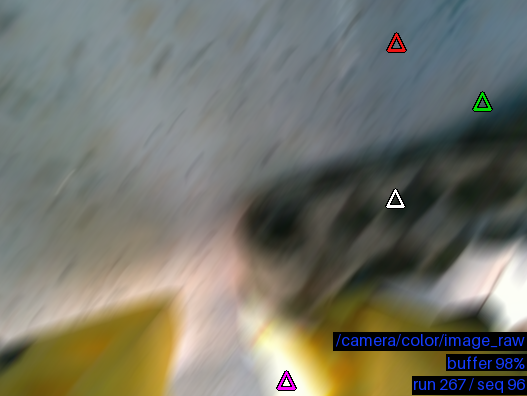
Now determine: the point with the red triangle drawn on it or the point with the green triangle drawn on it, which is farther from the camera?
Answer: The point with the green triangle drawn on it.
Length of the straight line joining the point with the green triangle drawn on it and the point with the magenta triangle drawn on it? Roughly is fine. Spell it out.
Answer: Twelve centimetres.
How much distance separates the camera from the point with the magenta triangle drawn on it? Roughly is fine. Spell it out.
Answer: Eleven centimetres.
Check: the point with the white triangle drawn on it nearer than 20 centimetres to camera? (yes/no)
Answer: Yes.
